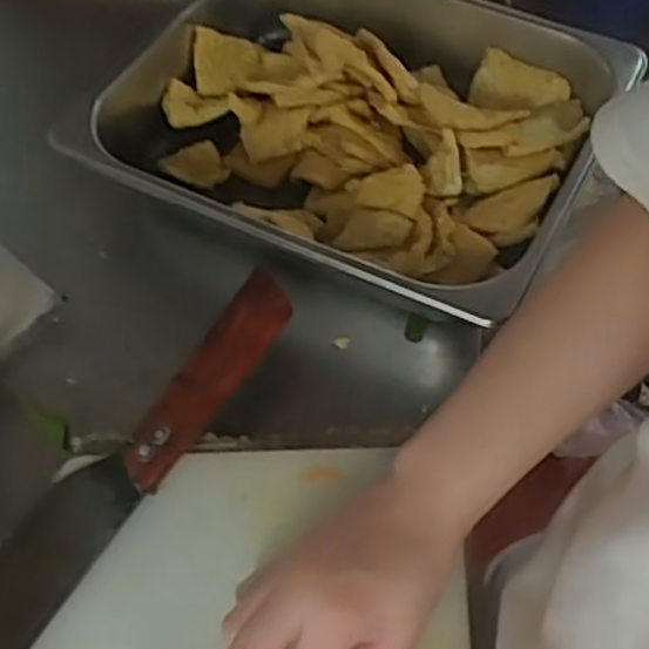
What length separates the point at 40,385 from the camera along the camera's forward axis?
0.524 m

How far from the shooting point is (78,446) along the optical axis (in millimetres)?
496

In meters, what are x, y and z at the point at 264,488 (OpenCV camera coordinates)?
(-0.030, 0.089, 0.462)

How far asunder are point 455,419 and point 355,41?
32.4cm

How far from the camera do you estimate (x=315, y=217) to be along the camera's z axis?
22.45 inches

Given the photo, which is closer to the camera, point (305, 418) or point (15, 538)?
point (15, 538)

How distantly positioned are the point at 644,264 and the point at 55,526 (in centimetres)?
32.5

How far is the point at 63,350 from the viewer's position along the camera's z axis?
537mm

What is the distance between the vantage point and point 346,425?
1.620 feet

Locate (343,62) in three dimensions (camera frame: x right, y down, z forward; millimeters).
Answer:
(15, -177, 574)

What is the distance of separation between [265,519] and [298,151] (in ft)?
0.865

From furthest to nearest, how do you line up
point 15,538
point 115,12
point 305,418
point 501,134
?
point 115,12, point 501,134, point 305,418, point 15,538

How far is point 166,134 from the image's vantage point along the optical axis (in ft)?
2.020

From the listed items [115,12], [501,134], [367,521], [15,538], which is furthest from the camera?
[115,12]

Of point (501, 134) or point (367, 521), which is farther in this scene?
point (501, 134)

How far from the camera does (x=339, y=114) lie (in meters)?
0.600

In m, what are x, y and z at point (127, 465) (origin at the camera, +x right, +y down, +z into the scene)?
(-0.100, 0.074, 0.455)

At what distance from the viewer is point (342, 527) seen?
0.394 m

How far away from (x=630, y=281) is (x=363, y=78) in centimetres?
27.5

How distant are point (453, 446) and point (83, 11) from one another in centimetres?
55.0

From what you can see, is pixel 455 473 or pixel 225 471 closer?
pixel 455 473

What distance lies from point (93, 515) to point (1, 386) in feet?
0.389

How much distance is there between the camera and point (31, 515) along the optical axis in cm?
46.4
